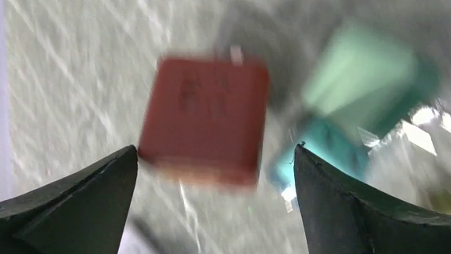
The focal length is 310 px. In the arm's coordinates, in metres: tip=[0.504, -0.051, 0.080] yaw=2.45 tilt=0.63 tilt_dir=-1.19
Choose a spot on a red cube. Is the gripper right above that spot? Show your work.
Red cube: pixel (204, 125)
Where the gripper would land: (213, 154)
Gap right in the image ≈ -0.004 m
Gap up in the image ≈ 0.016 m
Image right, in the arm's axes = (cos(yaw), sin(yaw)) = (cos(2.45), sin(2.45)) = (-0.770, 0.638)
Image up, in the arm's axes = (-sin(yaw), cos(yaw)) = (-0.638, -0.770)
Move = gap right · image right + gap up · image up = -0.004 · (-0.770, 0.638) + 0.016 · (-0.638, -0.770) = (-0.007, -0.015) m
Goal = tip + move = (0.504, -0.051) + (-0.007, -0.015) = (0.497, -0.066) m
Length of the move = √((-0.007)² + (-0.015)²) = 0.017 m
Lined up (within 0.02 m)? 0.017 < 0.02, so yes
